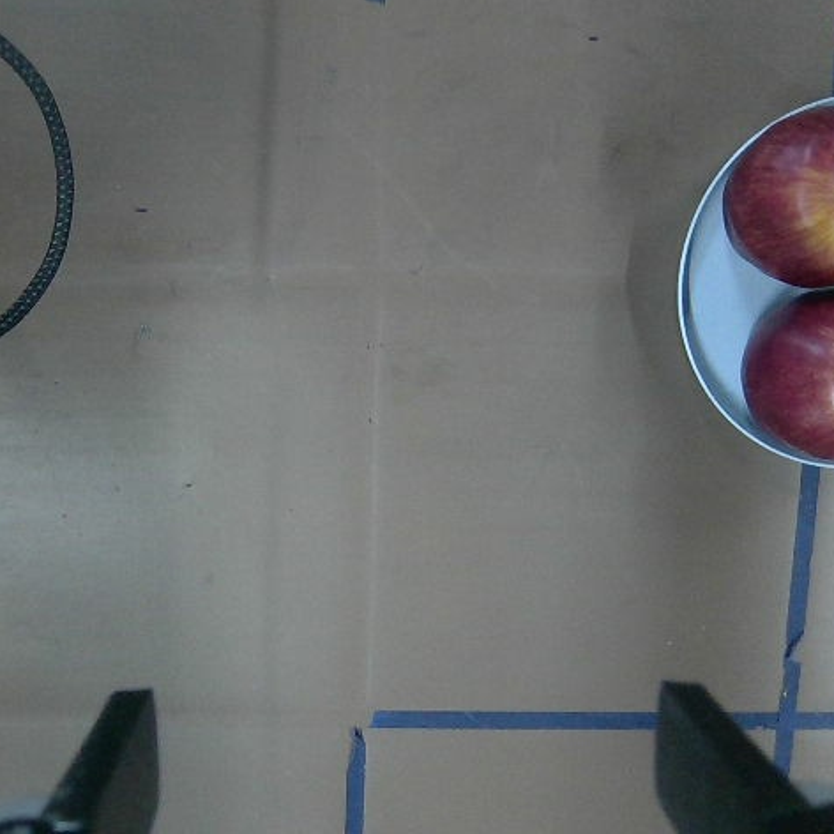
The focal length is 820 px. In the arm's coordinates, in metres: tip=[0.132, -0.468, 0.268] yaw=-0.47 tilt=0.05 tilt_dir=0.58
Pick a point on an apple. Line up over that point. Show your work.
Apple: pixel (815, 193)
Going straight down, the gripper lands at: (355, 493)
Error right in the image ≈ 0.195 m
Error up in the image ≈ 0.136 m
Image right, in the arm's axes = (cos(yaw), sin(yaw)) = (cos(-0.47), sin(-0.47)) = (0.892, -0.453)
Image up, in the arm's axes = (-sin(yaw), cos(yaw)) = (0.453, 0.892)
Move = error right × image right + error up × image up = 0.195 × (0.892, -0.453) + 0.136 × (0.453, 0.892) = (0.236, 0.033) m
New position = tip + move = (0.132, -0.468) + (0.236, 0.033) = (0.368, -0.435) m
Distance to move = √(0.236² + 0.033²) = 0.238 m
Lined up before the move (within 0.02 m)? 0.238 ≥ 0.02, so no
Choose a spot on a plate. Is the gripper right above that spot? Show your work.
Plate: pixel (723, 294)
Going straight down, the gripper lands at: (355, 493)
Error right in the image ≈ 0.186 m
Error up in the image ≈ 0.099 m
Image right, in the arm's axes = (cos(yaw), sin(yaw)) = (cos(-0.47), sin(-0.47)) = (0.892, -0.453)
Image up, in the arm's axes = (-sin(yaw), cos(yaw)) = (0.453, 0.892)
Move = error right × image right + error up × image up = 0.186 × (0.892, -0.453) + 0.099 × (0.453, 0.892) = (0.211, 0.004) m
New position = tip + move = (0.132, -0.468) + (0.211, 0.004) = (0.343, -0.464) m
Distance to move = √(0.211² + 0.004²) = 0.211 m
Lined up (within 0.02 m)? 0.211 ≥ 0.02, so no
